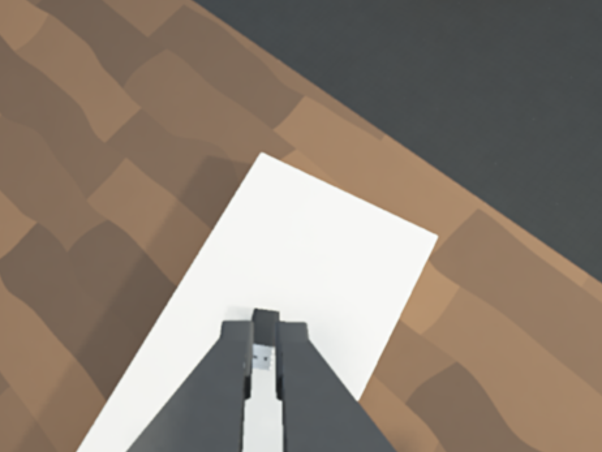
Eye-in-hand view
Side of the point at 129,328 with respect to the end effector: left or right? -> Left.
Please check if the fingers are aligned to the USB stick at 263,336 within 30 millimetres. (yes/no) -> No.
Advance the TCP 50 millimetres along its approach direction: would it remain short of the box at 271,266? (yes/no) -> Yes.
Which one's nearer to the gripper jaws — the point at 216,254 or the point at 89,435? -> The point at 216,254.
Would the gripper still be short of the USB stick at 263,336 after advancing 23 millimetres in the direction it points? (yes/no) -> Yes.
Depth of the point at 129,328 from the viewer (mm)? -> 228 millimetres.
